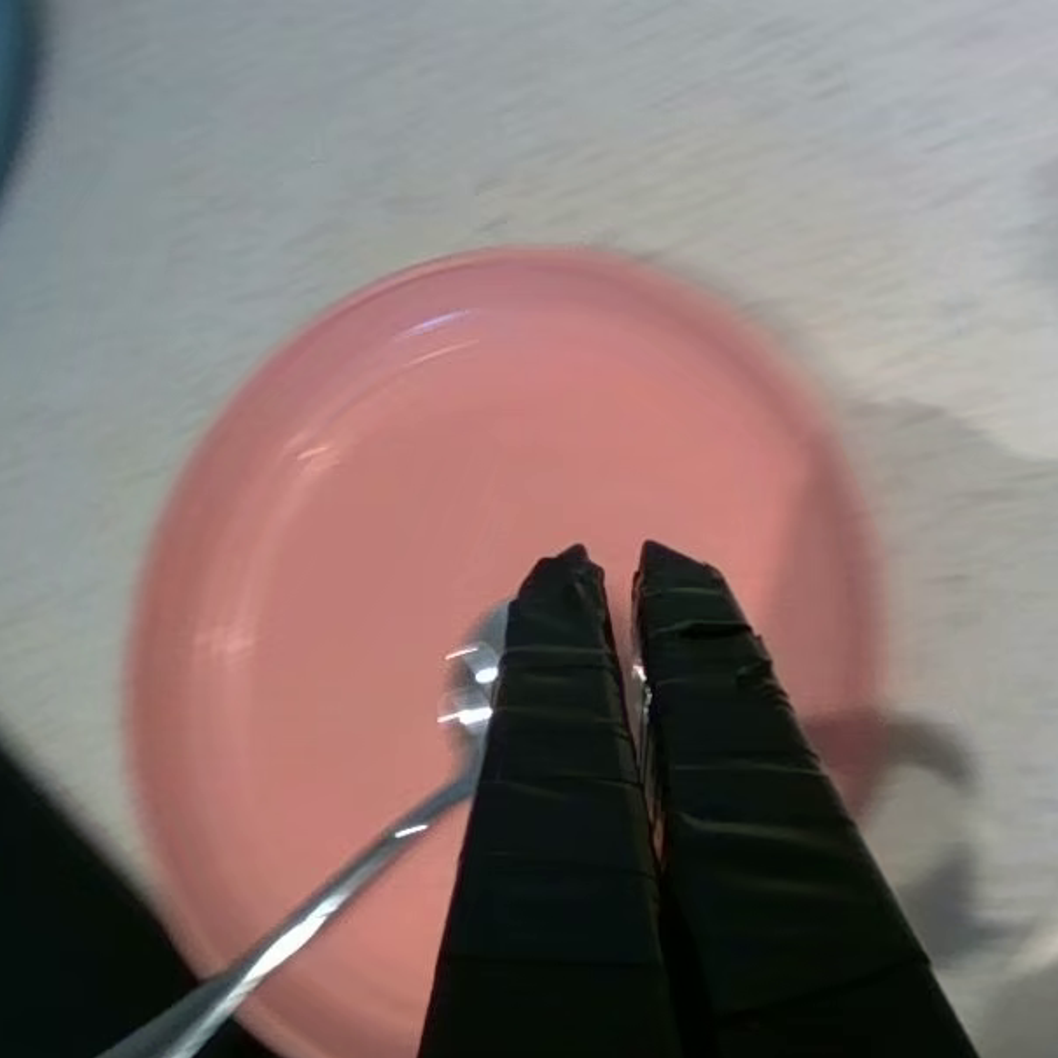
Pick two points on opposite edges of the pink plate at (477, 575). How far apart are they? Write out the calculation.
True size ≈ 19.7 cm
Opposite edges: (130, 665), (848, 480)
Apparent size = √((848 - 130)² + (665 - 480)²) = 741 px
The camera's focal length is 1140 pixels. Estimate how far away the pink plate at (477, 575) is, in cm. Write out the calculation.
Distance from the camera = focal length · true size / apparent size = 1140 · 19.7 / 741 = 30.3 cm
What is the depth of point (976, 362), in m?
0.253
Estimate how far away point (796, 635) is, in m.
0.257
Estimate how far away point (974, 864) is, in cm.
23.8
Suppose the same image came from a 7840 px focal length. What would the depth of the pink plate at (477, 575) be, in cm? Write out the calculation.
Distance from the camera = focal length · true size / apparent size = 7840 · 19.7 / 741 = 208.4 cm
